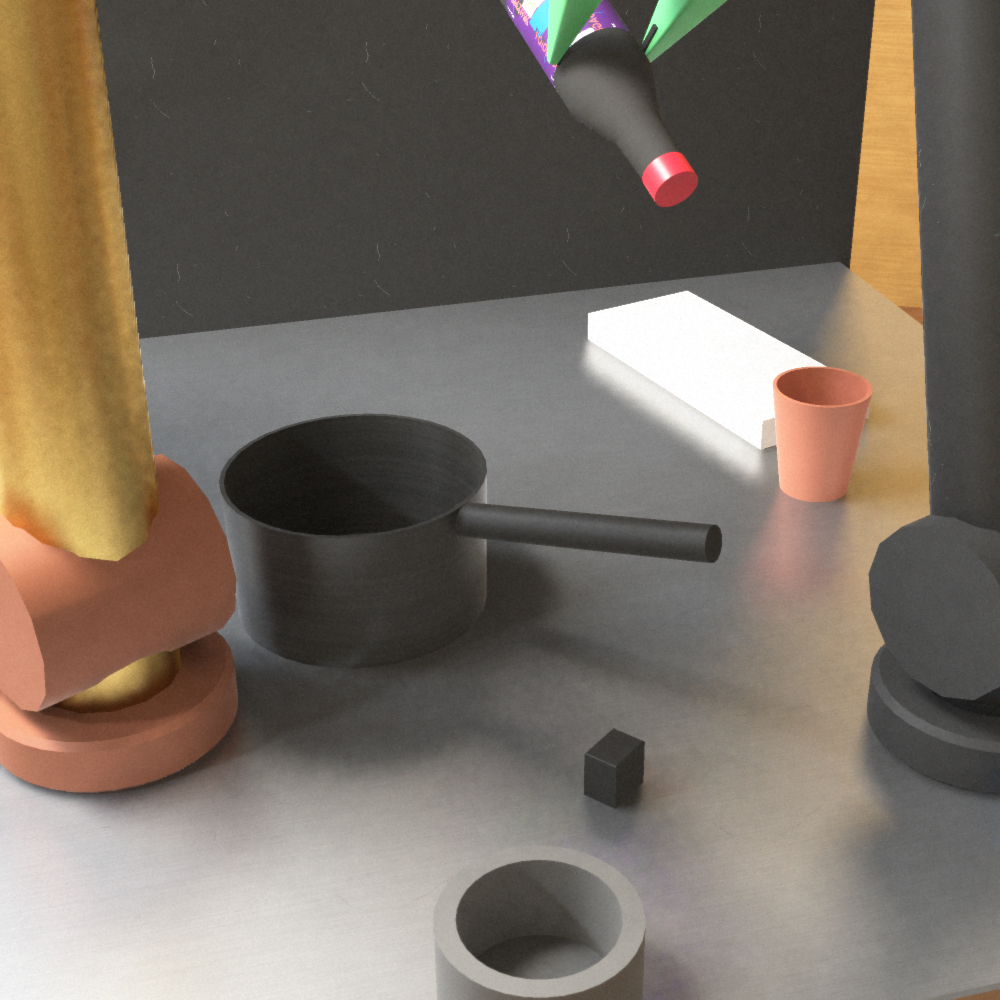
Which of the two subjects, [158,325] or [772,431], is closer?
[772,431]

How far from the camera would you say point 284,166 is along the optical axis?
1397mm

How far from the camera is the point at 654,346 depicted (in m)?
1.335

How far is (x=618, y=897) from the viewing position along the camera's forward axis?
2.359ft

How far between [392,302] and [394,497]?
43.4 cm

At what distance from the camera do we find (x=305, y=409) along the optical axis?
1298 mm

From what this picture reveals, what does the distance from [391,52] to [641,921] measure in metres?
0.902

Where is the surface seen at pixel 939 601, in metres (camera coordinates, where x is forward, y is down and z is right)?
(0.827, 0.054, 0.233)

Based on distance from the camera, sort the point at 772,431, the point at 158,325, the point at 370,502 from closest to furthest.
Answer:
the point at 370,502 < the point at 772,431 < the point at 158,325

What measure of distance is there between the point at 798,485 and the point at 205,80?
24.52 inches

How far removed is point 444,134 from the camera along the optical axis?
142.0cm

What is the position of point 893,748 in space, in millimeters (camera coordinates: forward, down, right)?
(876, 139, 221)

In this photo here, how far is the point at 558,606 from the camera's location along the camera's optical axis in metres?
1.026

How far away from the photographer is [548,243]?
58.85 inches

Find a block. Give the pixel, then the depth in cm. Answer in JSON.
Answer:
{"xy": [614, 768], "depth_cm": 83.3}

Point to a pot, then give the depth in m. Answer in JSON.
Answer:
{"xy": [397, 570], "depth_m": 0.938}

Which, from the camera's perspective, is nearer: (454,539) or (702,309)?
(454,539)

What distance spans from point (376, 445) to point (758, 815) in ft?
1.265

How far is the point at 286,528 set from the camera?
1080 mm
